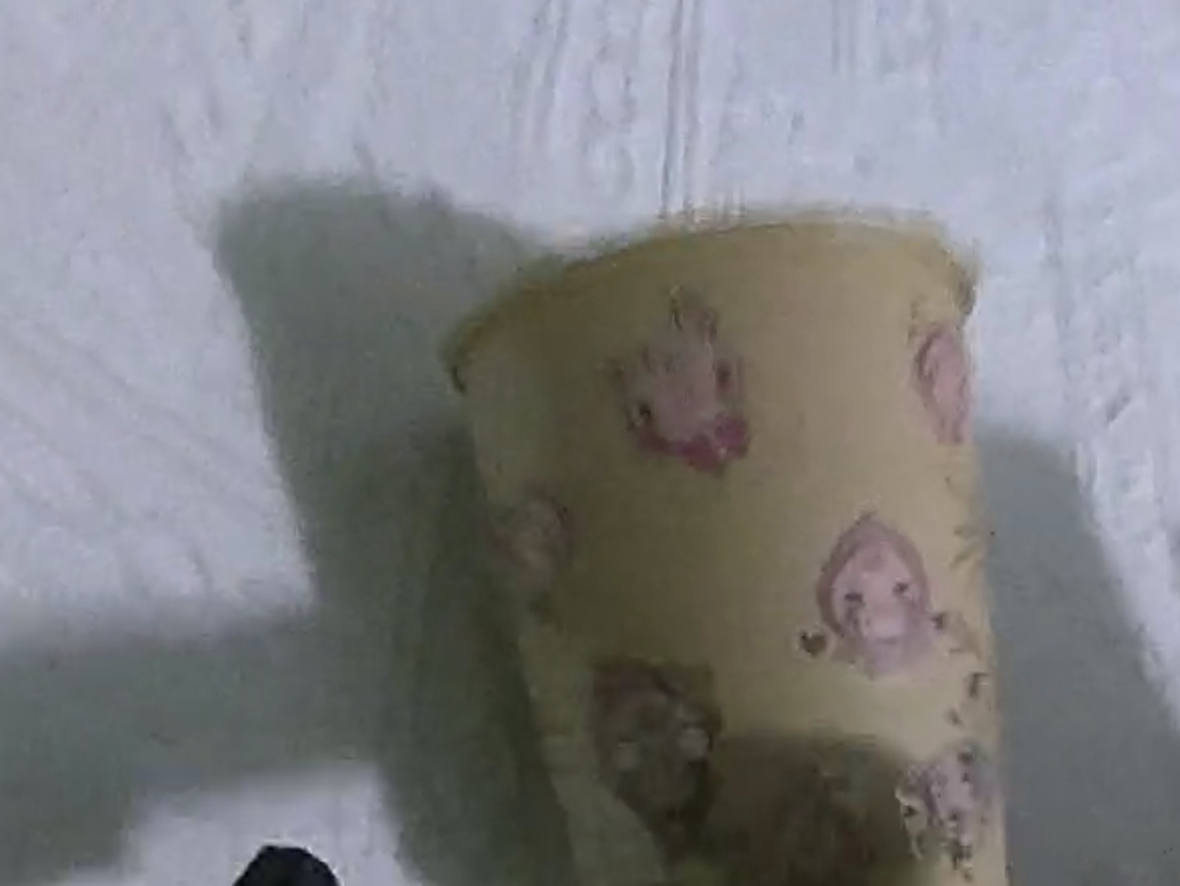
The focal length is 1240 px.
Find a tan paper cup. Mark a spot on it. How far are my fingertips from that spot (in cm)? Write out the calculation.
Where the fingertips would meet: pixel (762, 845), depth ≈ 13.1 cm
Tan paper cup: pixel (729, 468), depth ≈ 13.3 cm
Ahead = object depth − fingertip depth = 13.3 − 13.1 = 0.2 cm
Right of the fingertips ≈ -0.3 cm
Down from the fingertips ≈ -4.1 cm
Total distance = √(ahead² + right² + down²) = √(0.2² + (-0.3)² + (-4.1)²) = 4.1 cm
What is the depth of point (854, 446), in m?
0.136
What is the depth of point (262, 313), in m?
0.172
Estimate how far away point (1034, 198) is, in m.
0.294
